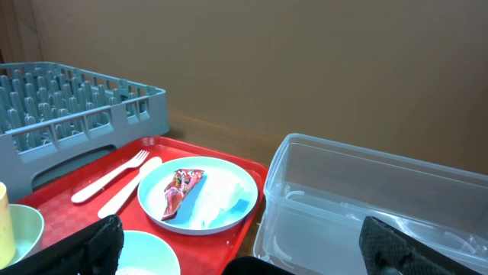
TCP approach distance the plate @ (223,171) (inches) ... 12.5
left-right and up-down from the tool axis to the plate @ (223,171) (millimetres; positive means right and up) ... [-37, -177]
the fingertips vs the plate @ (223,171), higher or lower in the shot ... lower
